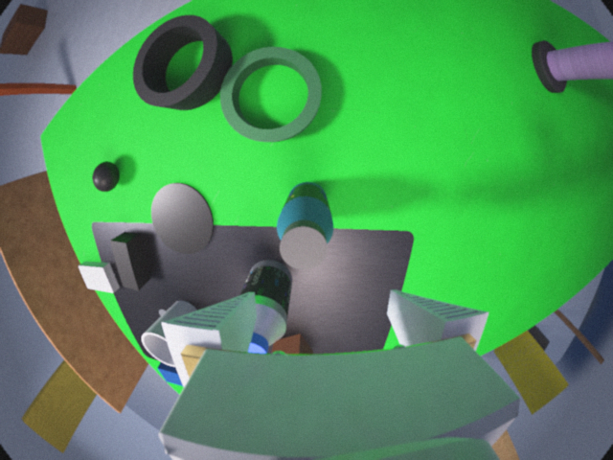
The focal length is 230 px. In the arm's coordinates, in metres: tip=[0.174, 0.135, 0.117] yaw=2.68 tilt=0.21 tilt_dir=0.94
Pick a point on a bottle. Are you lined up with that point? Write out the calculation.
Bottle: at (305, 233)
Going straight down, the gripper lands at: (320, 250)
Offset right in the image: about -0.011 m
Offset up in the image: about 0.025 m
Image right, in the arm's axes = (cos(yaw), sin(yaw)) = (cos(2.68), sin(2.68)) = (-0.895, 0.445)
Image up, in the arm's axes = (-sin(yaw), cos(yaw)) = (-0.445, -0.895)
Move = offset right * image right + offset up * image up = -0.011 * (-0.895, 0.445) + 0.025 * (-0.445, -0.895) = (-0.001, -0.027) m
New position = tip + move = (0.174, 0.135) + (-0.001, -0.027) = (0.173, 0.108) m
Length of the move = sqrt((-0.001)^2 + (-0.027)^2) = 0.027 m
Lined up (within 0.02 m)? 0.027 >= 0.02, so no
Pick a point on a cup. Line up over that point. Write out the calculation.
Cup: at (159, 344)
Going straight down, the gripper lands at: (320, 250)
Offset right in the image: about -0.235 m
Offset up in the image: about -0.182 m
Image right, in the arm's axes = (cos(yaw), sin(yaw)) = (cos(2.68), sin(2.68)) = (-0.895, 0.445)
Image up, in the arm's axes = (-sin(yaw), cos(yaw)) = (-0.445, -0.895)
Move = offset right * image right + offset up * image up = -0.235 * (-0.895, 0.445) + (-0.182) * (-0.445, -0.895) = (0.291, 0.058) m
New position = tip + move = (0.174, 0.135) + (0.291, 0.058) = (0.465, 0.193) m
Length of the move = sqrt(0.291^2 + 0.058^2) = 0.297 m
Already lined up (within 0.02 m)? 0.297 >= 0.02, so no
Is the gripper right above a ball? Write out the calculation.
Ball: at (105, 176)
Going straight down, the gripper lands at: (320, 250)
Offset right in the image: about -0.270 m
Offset up in the image: about 0.065 m
Image right, in the arm's axes = (cos(yaw), sin(yaw)) = (cos(2.68), sin(2.68)) = (-0.895, 0.445)
Image up, in the arm's axes = (-sin(yaw), cos(yaw)) = (-0.445, -0.895)
Move = offset right * image right + offset up * image up = -0.270 * (-0.895, 0.445) + 0.065 * (-0.445, -0.895) = (0.213, -0.178) m
New position = tip + move = (0.174, 0.135) + (0.213, -0.178) = (0.387, -0.043) m
Length of the move = sqrt(0.213^2 + (-0.178)^2) = 0.278 m
Lined up (within 0.02 m)? 0.278 >= 0.02, so no
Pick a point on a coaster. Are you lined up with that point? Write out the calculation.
Coaster: at (182, 218)
Going straight down, the gripper lands at: (320, 250)
Offset right in the image: about -0.170 m
Offset up in the image: about -0.003 m
Image right, in the arm's axes = (cos(yaw), sin(yaw)) = (cos(2.68), sin(2.68)) = (-0.895, 0.445)
Image up, in the arm's axes = (-sin(yaw), cos(yaw)) = (-0.445, -0.895)
Move = offset right * image right + offset up * image up = -0.170 * (-0.895, 0.445) + (-0.003) * (-0.445, -0.895) = (0.153, -0.073) m
New position = tip + move = (0.174, 0.135) + (0.153, -0.073) = (0.327, 0.062) m
Length of the move = sqrt(0.153^2 + (-0.073)^2) = 0.170 m
Lined up (within 0.02 m)? 0.170 >= 0.02, so no
